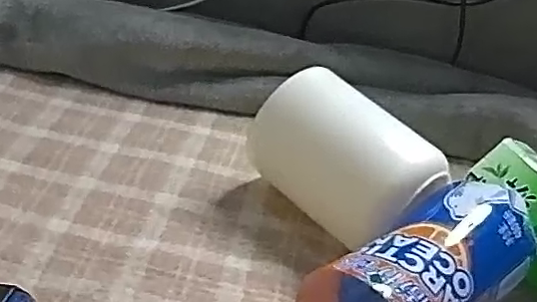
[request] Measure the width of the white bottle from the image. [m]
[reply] 0.067
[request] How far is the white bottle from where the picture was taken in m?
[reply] 0.312
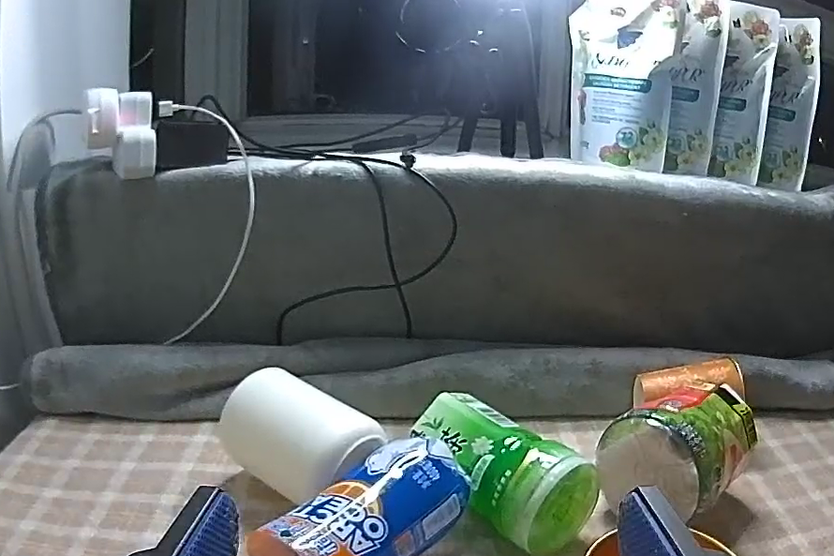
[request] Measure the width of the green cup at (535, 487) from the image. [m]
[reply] 0.057
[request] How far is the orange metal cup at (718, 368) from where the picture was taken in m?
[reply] 0.417
